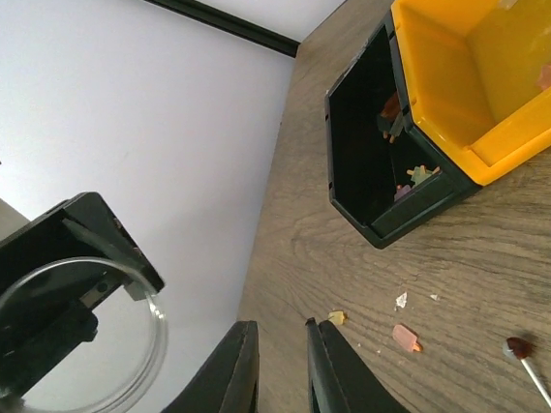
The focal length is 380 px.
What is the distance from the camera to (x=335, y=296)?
0.47 meters

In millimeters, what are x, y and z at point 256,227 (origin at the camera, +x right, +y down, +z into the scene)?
(-46, 50, 890)

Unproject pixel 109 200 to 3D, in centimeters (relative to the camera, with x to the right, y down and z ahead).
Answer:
(-34.4, -1.2, 78.2)

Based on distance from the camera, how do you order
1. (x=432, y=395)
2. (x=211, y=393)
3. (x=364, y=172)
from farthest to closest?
(x=364, y=172) > (x=432, y=395) > (x=211, y=393)

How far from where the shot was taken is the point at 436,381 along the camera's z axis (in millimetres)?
298

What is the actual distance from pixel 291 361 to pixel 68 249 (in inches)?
15.99

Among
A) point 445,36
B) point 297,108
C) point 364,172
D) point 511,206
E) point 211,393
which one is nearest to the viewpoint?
point 211,393

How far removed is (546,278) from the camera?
9.33 inches

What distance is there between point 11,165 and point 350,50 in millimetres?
660

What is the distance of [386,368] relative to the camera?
35.3cm

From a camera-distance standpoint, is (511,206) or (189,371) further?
(189,371)

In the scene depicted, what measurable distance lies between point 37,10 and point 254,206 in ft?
1.93

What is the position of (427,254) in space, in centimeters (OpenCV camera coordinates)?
(13.6, 4.3, 33.8)

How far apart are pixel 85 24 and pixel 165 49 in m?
0.16

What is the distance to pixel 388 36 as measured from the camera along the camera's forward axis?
329mm

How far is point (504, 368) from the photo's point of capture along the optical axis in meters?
0.25

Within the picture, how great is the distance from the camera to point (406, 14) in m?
0.32

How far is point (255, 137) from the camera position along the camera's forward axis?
882 mm

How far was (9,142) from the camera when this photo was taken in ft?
2.36

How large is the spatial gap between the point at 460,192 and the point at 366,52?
7.02 inches

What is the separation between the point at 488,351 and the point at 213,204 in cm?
66.6

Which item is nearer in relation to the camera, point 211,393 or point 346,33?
point 211,393
